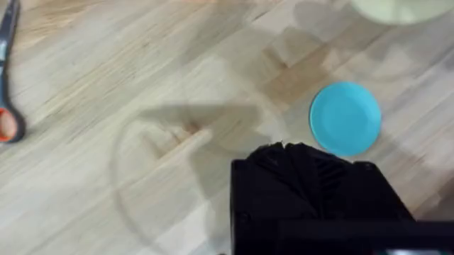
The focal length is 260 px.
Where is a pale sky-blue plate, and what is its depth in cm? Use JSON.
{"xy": [344, 114], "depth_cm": 39.9}
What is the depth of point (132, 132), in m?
0.368
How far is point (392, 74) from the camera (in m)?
0.415
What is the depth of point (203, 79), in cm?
38.1
